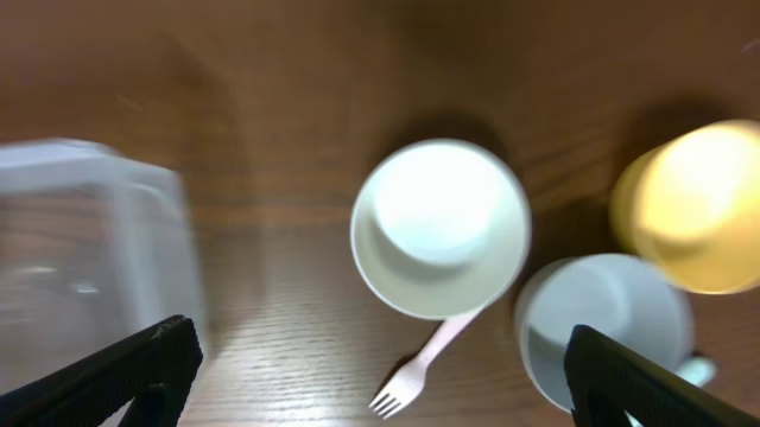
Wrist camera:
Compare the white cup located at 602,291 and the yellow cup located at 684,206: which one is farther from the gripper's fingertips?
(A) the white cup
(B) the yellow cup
B
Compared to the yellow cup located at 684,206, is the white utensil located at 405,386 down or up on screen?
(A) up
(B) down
B
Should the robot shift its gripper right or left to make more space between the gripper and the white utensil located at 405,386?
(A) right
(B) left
B
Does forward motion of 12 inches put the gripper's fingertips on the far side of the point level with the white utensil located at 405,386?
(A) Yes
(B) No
A
